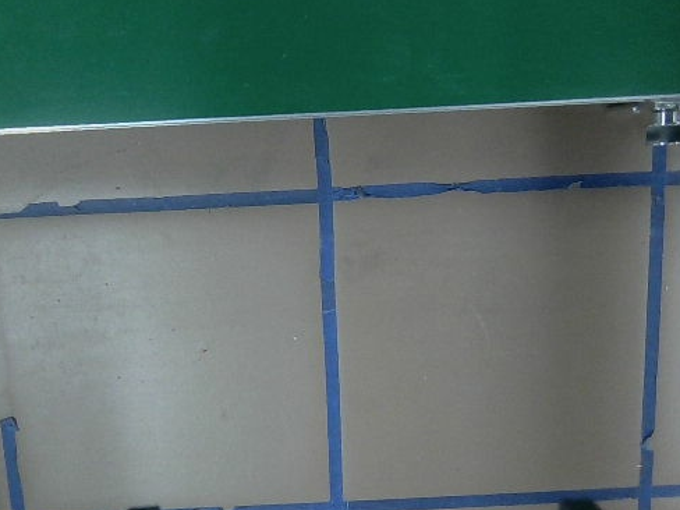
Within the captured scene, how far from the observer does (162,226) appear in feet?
1.52

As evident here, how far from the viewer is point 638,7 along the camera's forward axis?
0.39 meters

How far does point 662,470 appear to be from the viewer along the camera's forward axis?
50.4cm

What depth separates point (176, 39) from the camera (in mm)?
380

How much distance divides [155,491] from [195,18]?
0.34m

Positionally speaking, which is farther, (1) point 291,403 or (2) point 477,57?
(1) point 291,403

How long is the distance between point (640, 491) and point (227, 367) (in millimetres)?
335

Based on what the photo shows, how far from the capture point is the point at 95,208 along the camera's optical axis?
460mm

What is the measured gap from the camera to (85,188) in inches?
18.02

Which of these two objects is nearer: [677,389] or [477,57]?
[477,57]

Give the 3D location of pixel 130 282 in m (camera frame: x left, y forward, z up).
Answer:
(0.154, 0.467, -0.020)

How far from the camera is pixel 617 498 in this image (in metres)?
0.51

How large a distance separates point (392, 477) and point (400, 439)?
0.03m

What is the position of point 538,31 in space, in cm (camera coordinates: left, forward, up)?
(-11.7, 39.1, 13.1)

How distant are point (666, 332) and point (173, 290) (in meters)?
0.37

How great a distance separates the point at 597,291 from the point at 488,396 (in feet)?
0.37

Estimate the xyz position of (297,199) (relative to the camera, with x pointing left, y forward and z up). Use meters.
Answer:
(0.031, 0.466, 0.040)

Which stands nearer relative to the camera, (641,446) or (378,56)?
(378,56)

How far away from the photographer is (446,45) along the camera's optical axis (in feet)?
1.27

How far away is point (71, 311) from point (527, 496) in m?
0.38

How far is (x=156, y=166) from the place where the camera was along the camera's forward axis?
458mm
